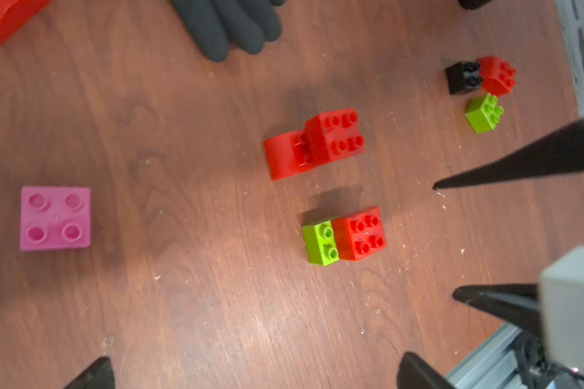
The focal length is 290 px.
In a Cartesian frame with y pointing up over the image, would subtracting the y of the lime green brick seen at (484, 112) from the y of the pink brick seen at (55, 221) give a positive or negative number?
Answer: negative
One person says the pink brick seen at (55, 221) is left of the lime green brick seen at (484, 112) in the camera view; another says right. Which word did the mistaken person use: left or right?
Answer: right
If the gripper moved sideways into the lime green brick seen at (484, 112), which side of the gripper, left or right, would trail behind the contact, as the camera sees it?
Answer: left
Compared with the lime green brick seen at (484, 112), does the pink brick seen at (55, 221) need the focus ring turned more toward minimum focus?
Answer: yes
